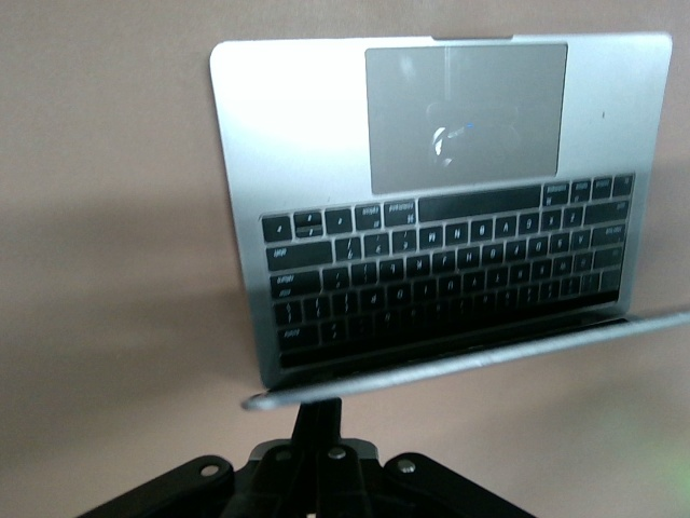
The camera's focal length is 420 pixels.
From the lens, point <293, 467> is about 11 cm away.
Measured from the camera, point <187, 369> is 27 cm away.
Looking through the camera, point <629, 146> is about 30 cm away.
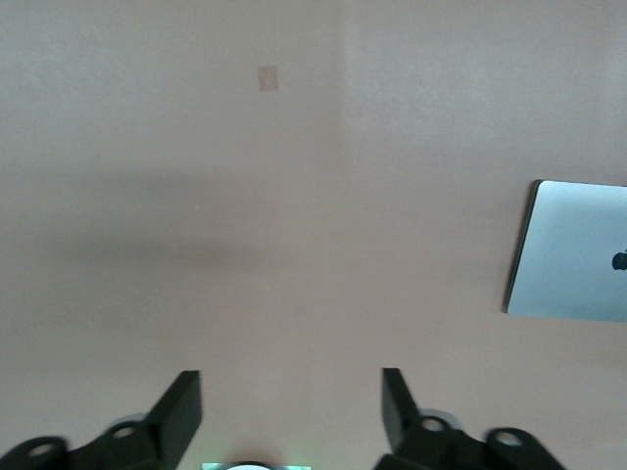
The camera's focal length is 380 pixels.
From the lens, point <27, 400> is about 63 cm away.
Measured from the camera, point <355, 82> is 49 cm away.
Looking through the camera, point <363, 22> is about 47 cm away.
